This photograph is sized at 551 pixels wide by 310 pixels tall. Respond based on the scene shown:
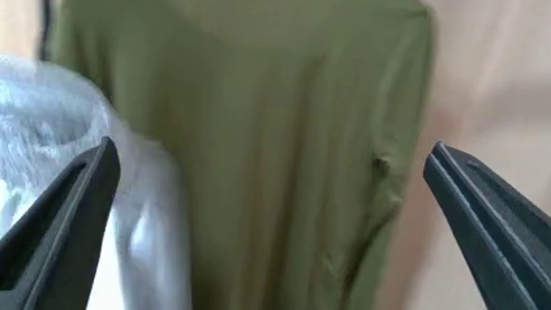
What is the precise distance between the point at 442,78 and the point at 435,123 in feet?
0.216

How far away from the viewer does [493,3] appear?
0.574 m

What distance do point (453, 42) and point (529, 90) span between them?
11.7 centimetres

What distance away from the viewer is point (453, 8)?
0.593 m

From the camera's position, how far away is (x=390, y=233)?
72.5 centimetres

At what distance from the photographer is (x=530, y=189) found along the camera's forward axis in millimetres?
623

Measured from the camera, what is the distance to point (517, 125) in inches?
23.91

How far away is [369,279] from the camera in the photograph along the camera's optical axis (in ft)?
2.496

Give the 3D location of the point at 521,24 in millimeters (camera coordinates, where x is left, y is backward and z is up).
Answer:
(-314, -569, 167)

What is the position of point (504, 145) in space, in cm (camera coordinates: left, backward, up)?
(-32.3, -62.1, 1.3)

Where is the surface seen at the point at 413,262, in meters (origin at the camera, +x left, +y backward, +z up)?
(-0.235, -0.733, -0.185)

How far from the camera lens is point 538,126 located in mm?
598

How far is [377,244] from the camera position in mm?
730

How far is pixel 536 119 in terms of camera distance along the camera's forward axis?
1.957 feet
